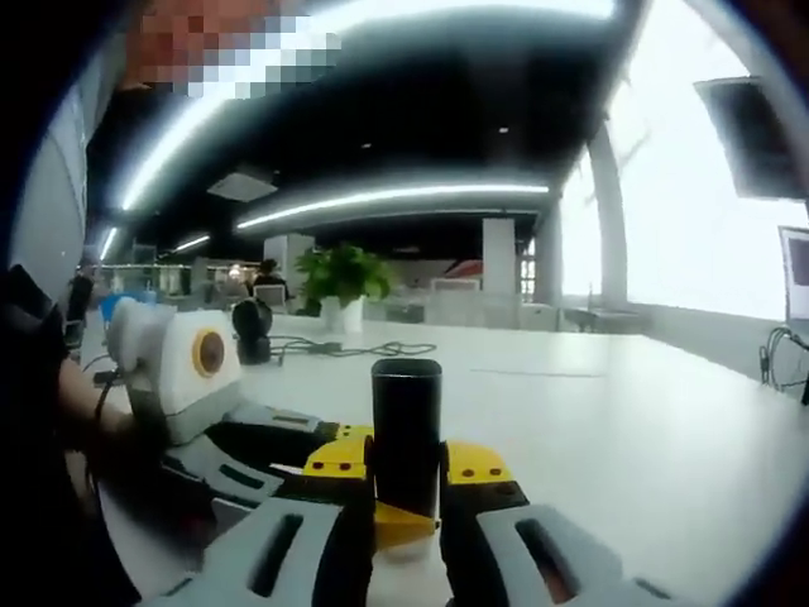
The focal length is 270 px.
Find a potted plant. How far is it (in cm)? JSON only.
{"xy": [346, 275], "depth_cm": 84.4}
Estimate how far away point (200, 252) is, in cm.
391.3
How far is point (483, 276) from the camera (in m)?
4.804
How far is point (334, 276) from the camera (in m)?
0.837
